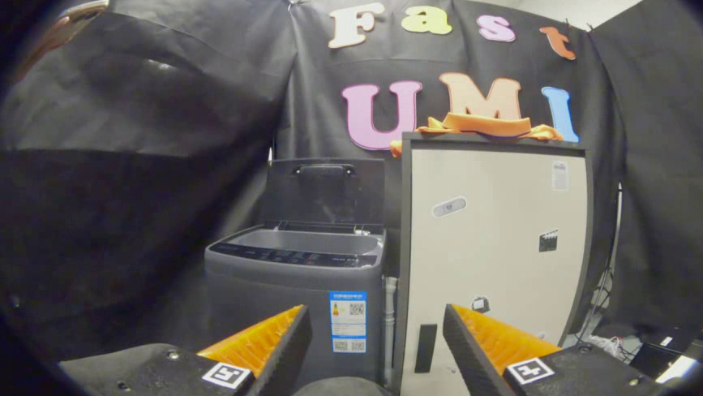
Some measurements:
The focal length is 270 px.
> Compute the depth of the taller cabinet at (498, 257) in camera coordinates.
Options: 754mm | 192mm | 380mm | 97mm
380mm
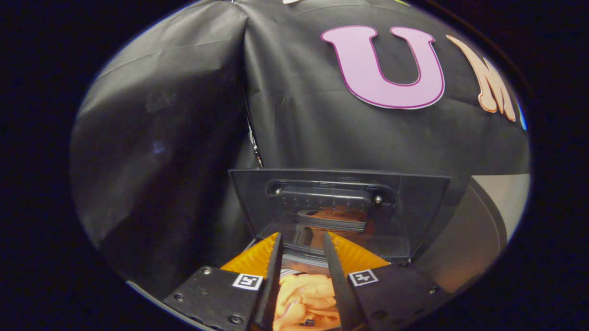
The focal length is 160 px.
> Compute the depth of the dark moulded handle at (329, 194) in camera coordinates.
Options: 337mm | 197mm
197mm
